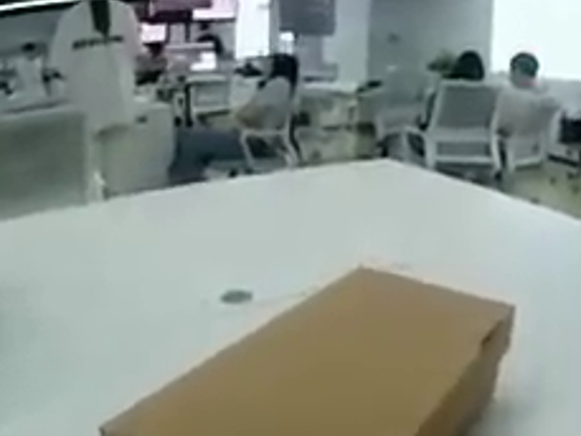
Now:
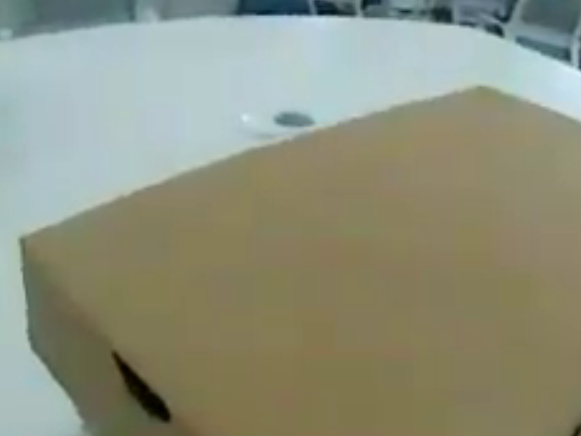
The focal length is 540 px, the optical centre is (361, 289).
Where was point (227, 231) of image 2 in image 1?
[203, 412]
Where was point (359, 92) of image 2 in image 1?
[283, 259]
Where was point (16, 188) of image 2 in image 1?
[41, 373]
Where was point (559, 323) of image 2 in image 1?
[367, 435]
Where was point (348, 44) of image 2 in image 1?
[278, 205]
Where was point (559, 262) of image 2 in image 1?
[375, 401]
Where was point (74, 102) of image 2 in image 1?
[63, 293]
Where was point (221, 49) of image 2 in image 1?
[170, 227]
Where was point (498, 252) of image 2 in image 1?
[340, 402]
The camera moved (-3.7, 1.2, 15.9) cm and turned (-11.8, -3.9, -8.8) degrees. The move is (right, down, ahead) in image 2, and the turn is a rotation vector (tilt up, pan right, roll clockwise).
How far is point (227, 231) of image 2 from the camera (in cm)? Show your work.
Same point in image 1: (203, 412)
Lens distortion: too large to triangulate
Depth ≈ 14.7 cm
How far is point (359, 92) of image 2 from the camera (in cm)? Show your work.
Same point in image 1: (283, 259)
Lens distortion: too large to triangulate
Depth ≈ 57.1 cm
